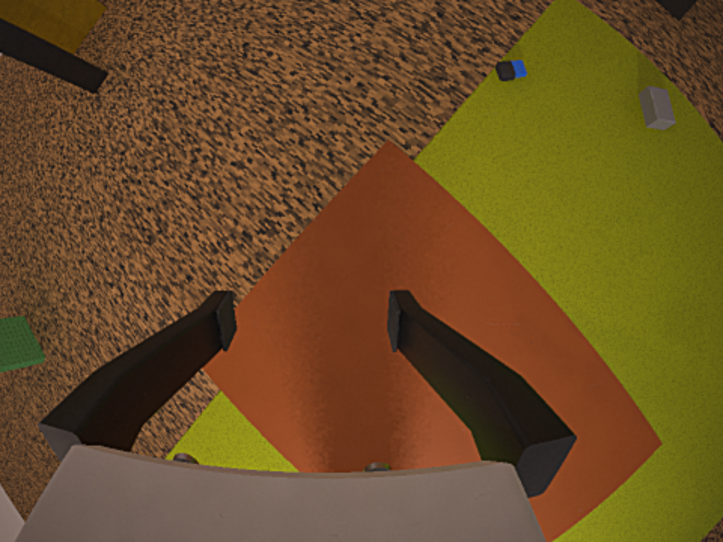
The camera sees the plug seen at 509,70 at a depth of 34 cm.
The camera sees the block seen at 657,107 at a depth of 30 cm.
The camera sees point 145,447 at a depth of 141 cm.
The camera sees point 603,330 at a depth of 34 cm.
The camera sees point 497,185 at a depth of 36 cm.
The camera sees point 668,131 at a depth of 32 cm.
